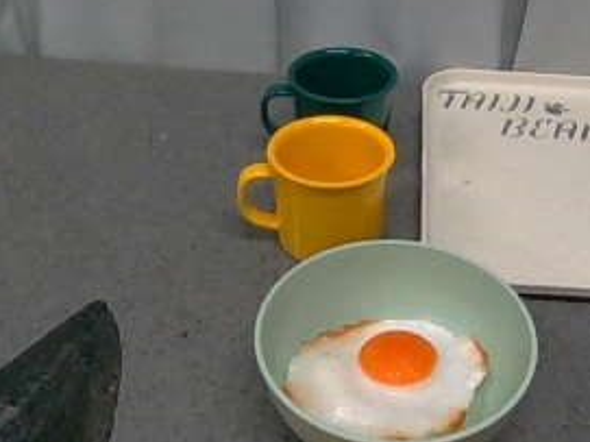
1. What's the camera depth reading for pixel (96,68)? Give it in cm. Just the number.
76.0
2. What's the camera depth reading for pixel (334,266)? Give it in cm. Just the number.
45.4
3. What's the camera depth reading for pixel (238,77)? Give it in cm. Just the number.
74.5
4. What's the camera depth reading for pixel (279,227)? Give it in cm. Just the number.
54.1
